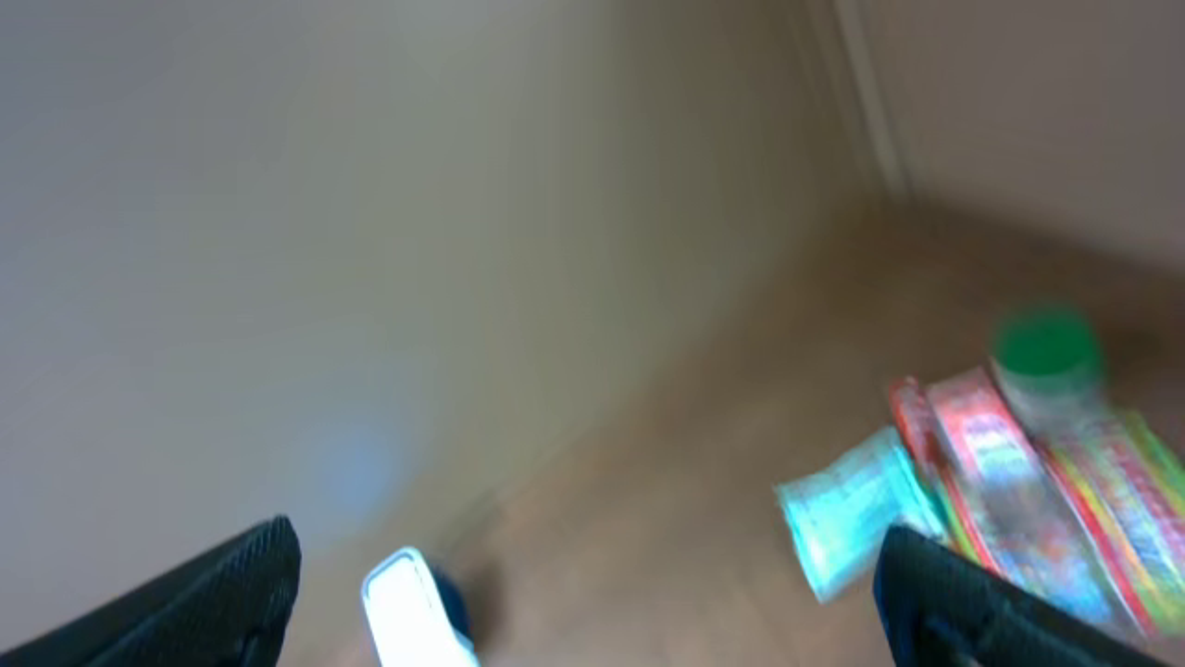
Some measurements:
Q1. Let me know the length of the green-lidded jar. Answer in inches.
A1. 4.0 inches or so.

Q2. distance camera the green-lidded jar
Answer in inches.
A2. The camera is 18.4 inches from the green-lidded jar.

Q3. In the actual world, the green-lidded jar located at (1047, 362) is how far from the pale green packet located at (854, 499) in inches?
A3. They're about 7.3 inches apart.

